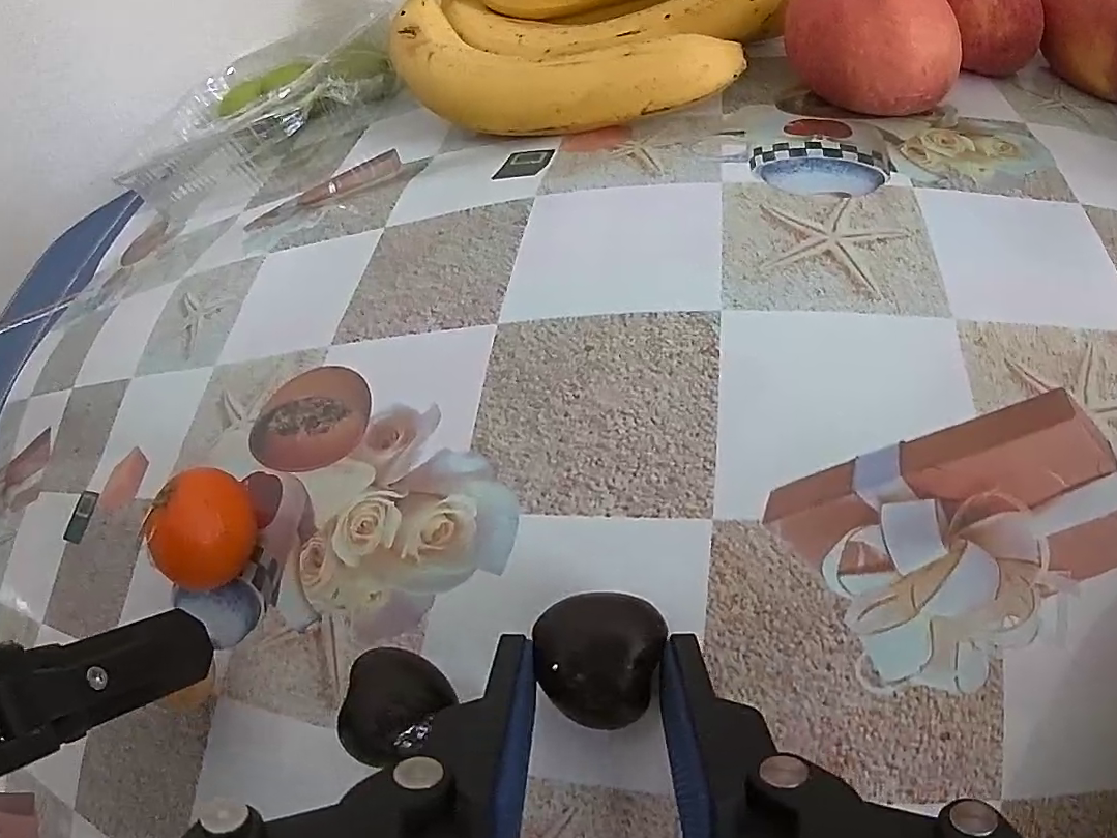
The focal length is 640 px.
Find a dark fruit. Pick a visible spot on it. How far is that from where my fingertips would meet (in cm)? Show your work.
Where the fingertips would meet: pixel (595, 665), depth: about 12.9 cm
Dark fruit: pixel (595, 645), depth: about 11.6 cm
Forward = object depth - fingertip depth = 11.6 - 12.9 = -1.3 cm
Right of the fingertips: about 0.0 cm
Down from the fingertips: about -0.8 cm
Distance = sqrt(forward^2 + right^2 + down^2) = sqrt((-1.3)^2 + 0.0^2 + (-0.8)^2) = 1.5 cm
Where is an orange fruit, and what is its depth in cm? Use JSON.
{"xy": [199, 523], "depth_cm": 15.2}
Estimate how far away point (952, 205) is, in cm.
16.8
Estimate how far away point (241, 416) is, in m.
0.205
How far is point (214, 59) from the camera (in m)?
0.334
